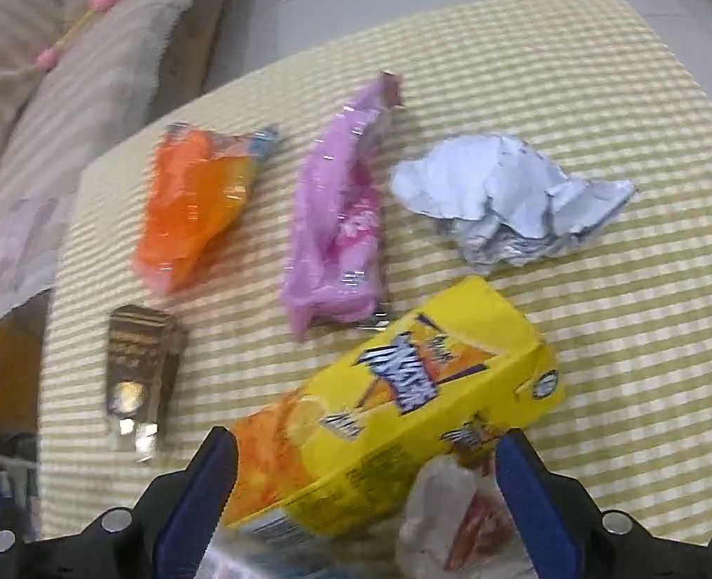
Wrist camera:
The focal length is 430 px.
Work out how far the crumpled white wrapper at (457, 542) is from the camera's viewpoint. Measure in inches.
4.4 inches.
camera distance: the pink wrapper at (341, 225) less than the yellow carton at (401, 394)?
Nope.
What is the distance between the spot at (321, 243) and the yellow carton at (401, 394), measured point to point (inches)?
3.6 inches.
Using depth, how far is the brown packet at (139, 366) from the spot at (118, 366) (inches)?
0.7 inches.
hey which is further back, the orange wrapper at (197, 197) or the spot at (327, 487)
The orange wrapper at (197, 197).
